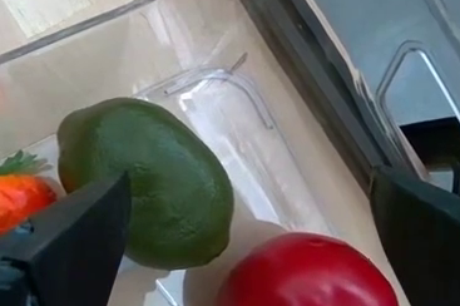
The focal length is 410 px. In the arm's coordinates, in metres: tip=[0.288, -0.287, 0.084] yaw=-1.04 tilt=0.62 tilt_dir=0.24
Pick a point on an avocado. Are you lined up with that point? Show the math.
Avocado: at (146, 181)
Spot straight below the gripper: (225, 199)
Gap right in the image ≈ -0.025 m
Gap up in the image ≈ 0.005 m
Image right, in the arm's axes = (cos(yaw), sin(yaw)) = (cos(-1.04), sin(-1.04)) = (0.506, -0.862)
Image up, in the arm's axes = (-sin(yaw), cos(yaw)) = (0.862, 0.506)
Move = gap right × image right + gap up × image up = -0.025 × (0.506, -0.862) + 0.005 × (0.862, 0.506) = (-0.008, 0.024) m
Target = tip + move = (0.288, -0.287) + (-0.008, 0.024) = (0.280, -0.263) m
Distance to move = √((-0.008)² + 0.024²) = 0.025 m
Lined up (within 0.02 m)? 0.025 ≥ 0.02, so no
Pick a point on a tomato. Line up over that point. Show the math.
Tomato: at (310, 294)
Spot straight below the gripper: (225, 199)
Gap right in the image ≈ 0.026 m
Gap up in the image ≈ -0.029 m
Image right, in the arm's axes = (cos(yaw), sin(yaw)) = (cos(-1.04), sin(-1.04)) = (0.506, -0.862)
Image up, in the arm's axes = (-sin(yaw), cos(yaw)) = (0.862, 0.506)
Move = gap right × image right + gap up × image up = 0.026 × (0.506, -0.862) + (-0.029) × (0.862, 0.506) = (-0.012, -0.037) m
Target = tip + move = (0.288, -0.287) + (-0.012, -0.037) = (0.276, -0.324) m
Distance to move = √((-0.012)² + (-0.037)²) = 0.039 m
Lined up before moving (within 0.02 m)? 0.039 ≥ 0.02, so no
